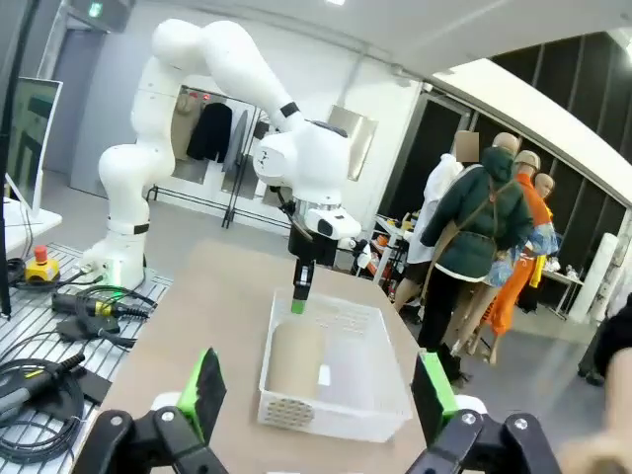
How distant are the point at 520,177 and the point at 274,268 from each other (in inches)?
70.46

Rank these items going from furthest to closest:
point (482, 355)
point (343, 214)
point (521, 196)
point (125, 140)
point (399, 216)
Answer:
point (399, 216) → point (125, 140) → point (482, 355) → point (521, 196) → point (343, 214)

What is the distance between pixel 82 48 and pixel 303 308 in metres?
4.651

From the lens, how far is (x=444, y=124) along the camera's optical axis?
167.44 inches

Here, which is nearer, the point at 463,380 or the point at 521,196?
the point at 521,196

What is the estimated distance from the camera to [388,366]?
558 mm

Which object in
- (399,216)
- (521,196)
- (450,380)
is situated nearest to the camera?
(521,196)

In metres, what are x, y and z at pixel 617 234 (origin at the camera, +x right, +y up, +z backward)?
(5.304, 0.283, -4.741)

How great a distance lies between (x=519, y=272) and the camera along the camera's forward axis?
2.520 m

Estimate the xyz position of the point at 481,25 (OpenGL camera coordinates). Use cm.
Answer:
(127.3, 174.3, -218.8)

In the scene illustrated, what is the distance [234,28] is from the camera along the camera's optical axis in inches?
25.09

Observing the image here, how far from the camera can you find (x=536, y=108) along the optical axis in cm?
401.4

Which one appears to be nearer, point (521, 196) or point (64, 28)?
point (521, 196)

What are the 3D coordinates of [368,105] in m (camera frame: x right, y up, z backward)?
(0.624, 1.746, -4.053)

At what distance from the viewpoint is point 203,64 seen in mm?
697

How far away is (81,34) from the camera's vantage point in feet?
10.444

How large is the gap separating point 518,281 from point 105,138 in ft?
14.563

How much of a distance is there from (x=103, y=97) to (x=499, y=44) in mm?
4094

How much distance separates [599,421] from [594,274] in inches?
134.17

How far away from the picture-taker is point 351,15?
292.9 cm

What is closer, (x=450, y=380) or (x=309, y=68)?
(x=450, y=380)

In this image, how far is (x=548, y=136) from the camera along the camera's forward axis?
414.1 cm

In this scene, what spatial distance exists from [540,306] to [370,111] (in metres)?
4.098
